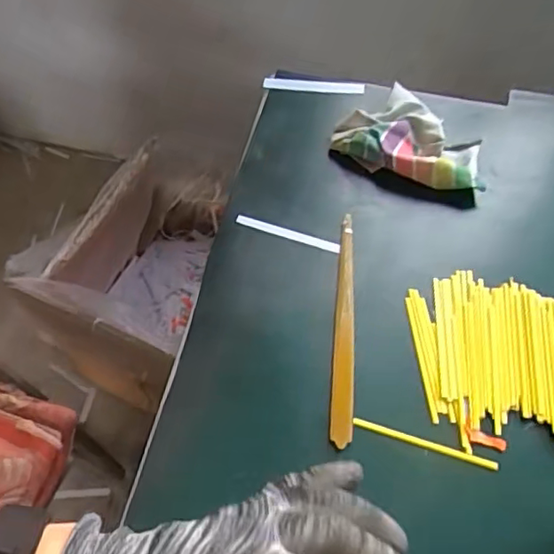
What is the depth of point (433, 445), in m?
0.45
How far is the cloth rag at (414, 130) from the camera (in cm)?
60.1
